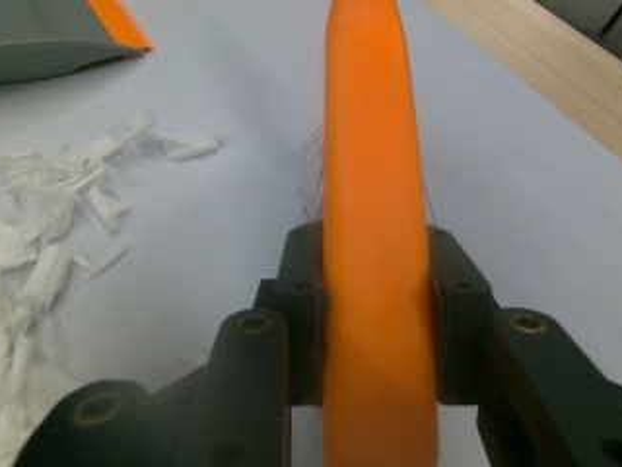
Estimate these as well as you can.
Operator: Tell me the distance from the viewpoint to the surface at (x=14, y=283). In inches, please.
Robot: 6.2
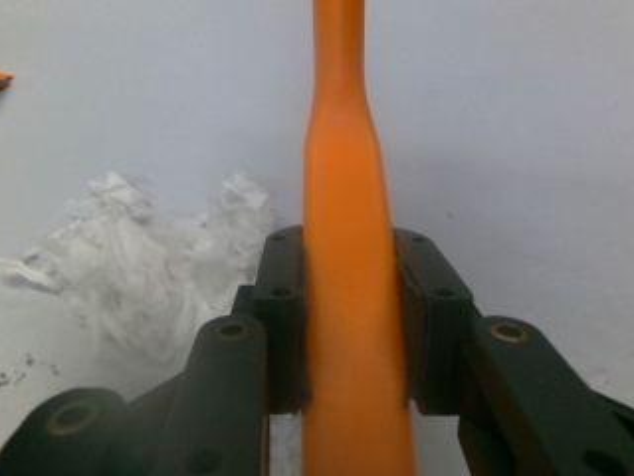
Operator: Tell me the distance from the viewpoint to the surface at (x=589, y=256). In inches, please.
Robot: 6.7
